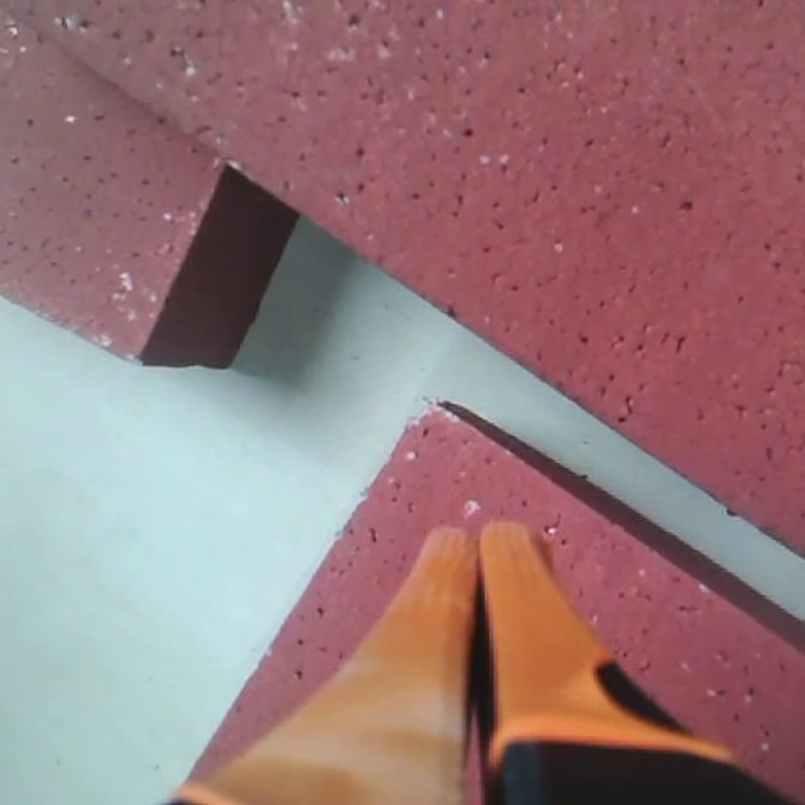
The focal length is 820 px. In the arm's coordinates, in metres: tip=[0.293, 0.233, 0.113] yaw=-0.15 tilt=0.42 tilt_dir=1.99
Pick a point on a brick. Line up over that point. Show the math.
Brick: pixel (96, 217)
Going straight down, the gripper lands at: (554, 501)
Error right in the image ~ -0.122 m
Error up in the image ~ 0.069 m
Image right, in the arm's axes = (cos(yaw), sin(yaw)) = (cos(-0.15), sin(-0.15)) = (0.989, -0.149)
Image up, in the arm's axes = (-sin(yaw), cos(yaw)) = (0.149, 0.989)
Move = error right * image right + error up * image up = -0.122 * (0.989, -0.149) + 0.069 * (0.149, 0.989) = (-0.110, 0.086) m
Goal = tip + move = (0.293, 0.233) + (-0.110, 0.086) = (0.183, 0.319) m
Length of the move = sqrt((-0.110)**2 + 0.086**2) = 0.140 m
Lined up before the move (within 0.02 m)? 0.140 >= 0.02, so no
